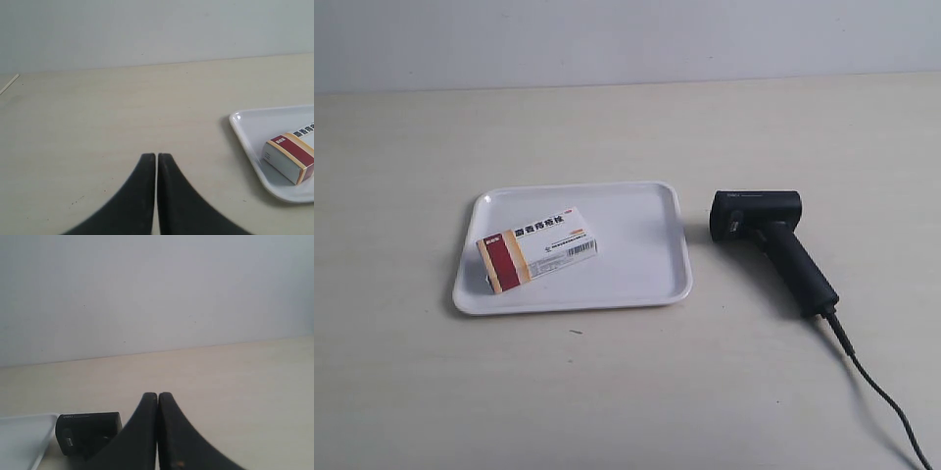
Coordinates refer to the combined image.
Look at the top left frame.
the box located at (292,156) depth estimate:
12.1 inches
camera depth of the spot at (85,38):
24.5 inches
estimated depth of the spot at (21,40):
24.5 inches
depth reading for the spot at (211,52):
25.8 inches
